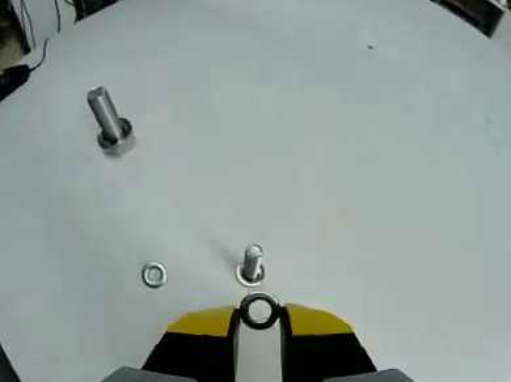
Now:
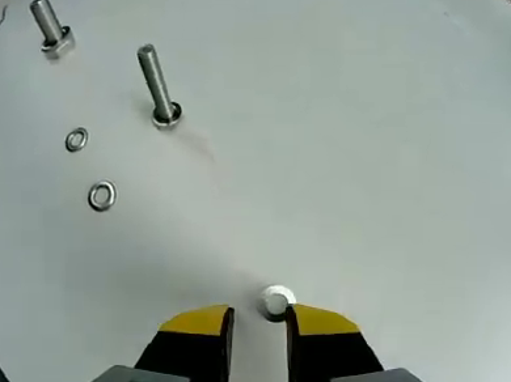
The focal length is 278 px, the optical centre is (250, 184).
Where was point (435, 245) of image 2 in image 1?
[440, 377]
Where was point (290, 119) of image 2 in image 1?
[352, 282]
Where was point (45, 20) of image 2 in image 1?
[103, 113]
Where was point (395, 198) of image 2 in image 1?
[418, 346]
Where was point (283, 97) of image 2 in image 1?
[348, 259]
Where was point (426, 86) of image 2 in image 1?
[462, 233]
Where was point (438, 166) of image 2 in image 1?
[456, 314]
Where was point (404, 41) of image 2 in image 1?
[451, 177]
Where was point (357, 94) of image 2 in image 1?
[406, 252]
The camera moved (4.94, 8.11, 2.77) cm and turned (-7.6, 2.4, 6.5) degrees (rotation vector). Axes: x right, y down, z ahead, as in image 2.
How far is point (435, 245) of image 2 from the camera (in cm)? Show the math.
Same point in image 1: (440, 377)
Lens distortion: too large to triangulate
Depth by eye ≈ 14.2 cm
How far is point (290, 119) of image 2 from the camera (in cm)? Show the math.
Same point in image 1: (352, 282)
Lens distortion: too large to triangulate
Depth by eye ≈ 17.4 cm
